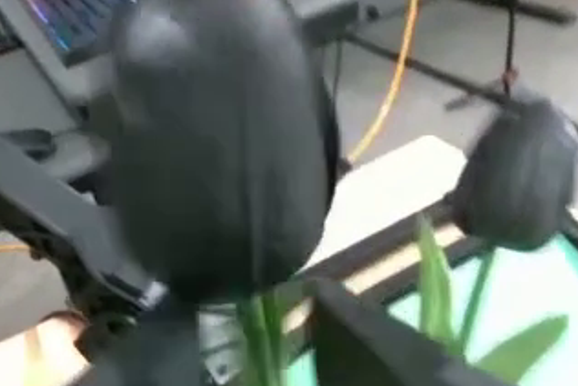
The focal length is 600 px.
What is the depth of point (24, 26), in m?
0.952
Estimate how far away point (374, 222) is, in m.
0.602
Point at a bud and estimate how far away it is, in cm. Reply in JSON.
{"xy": [514, 193], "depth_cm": 16.0}
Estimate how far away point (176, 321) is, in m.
0.085
